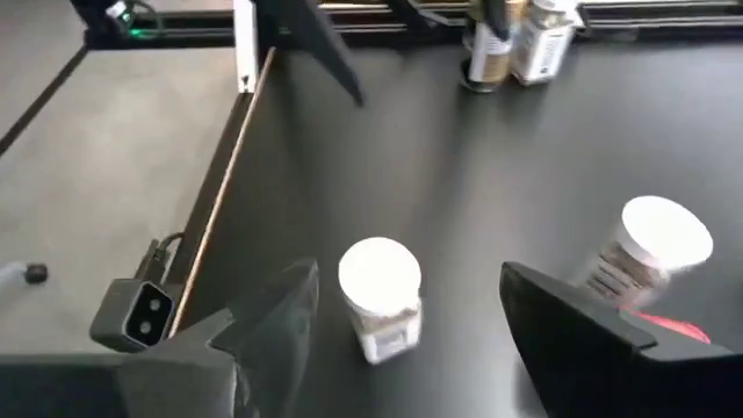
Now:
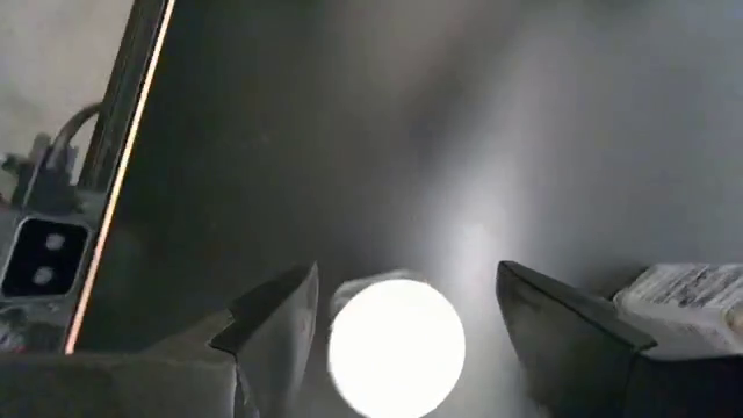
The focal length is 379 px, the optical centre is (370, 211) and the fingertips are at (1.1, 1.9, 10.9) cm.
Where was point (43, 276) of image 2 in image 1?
[145, 328]
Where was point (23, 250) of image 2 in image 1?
[139, 306]
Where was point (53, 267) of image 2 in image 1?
[151, 323]
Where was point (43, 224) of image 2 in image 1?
[151, 291]
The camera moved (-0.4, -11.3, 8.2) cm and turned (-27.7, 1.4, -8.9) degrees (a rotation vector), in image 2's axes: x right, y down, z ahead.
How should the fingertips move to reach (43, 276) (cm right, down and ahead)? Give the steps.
In image 1: (145, 328)
Lens distortion: small
Without the rotation = (145, 328) rotated by (27.7, -1.4, 8.9) degrees = (133, 104)
Disparity in y = 104 - 276 = -172 px
Pixels from centre = 104 - 211 = -107 px
Depth = (focal length · move down - pixels from centre · move ahead) / disparity = (379 · (-11.3) - (-107) · 8.2) / (-172) = (-4282.7 - (-877.4)) / (-172) = -3405.3 / (-172) = 19.8 cm
Right of the camera ≈ -17.3 cm
Down from the camera ≈ 3.5 cm
Offset = (right, down, depth) - fingertips = (-17.3, 3.5, 19.8) - (1.1, 1.9, 10.9) = (-18.4, 1.6, 8.9) cm
Between the fingers? no
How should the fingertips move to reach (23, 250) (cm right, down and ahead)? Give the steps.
In image 1: (139, 306)
Lens distortion: small
Without the rotation = (139, 306) rotated by (27.7, -1.4, 8.9) degrees = (123, 80)
Disparity in y = 80 - 250 = -170 px
Pixels from centre = 80 - 211 = -131 px
Depth = (focal length · move down - pixels from centre · move ahead) / disparity = (379 · (-11.3) - (-131) · 8.2) / (-170) = (-4282.7 - (-1074.2)) / (-170) = -3208.5 / (-170) = 18.9 cm
Right of the camera ≈ -17.5 cm
Down from the camera ≈ 2.0 cm
Offset = (right, down, depth) - fingertips = (-17.5, 2.0, 18.9) - (1.1, 1.9, 10.9) = (-18.6, 0.1, 8.0) cm
Between the fingers? no
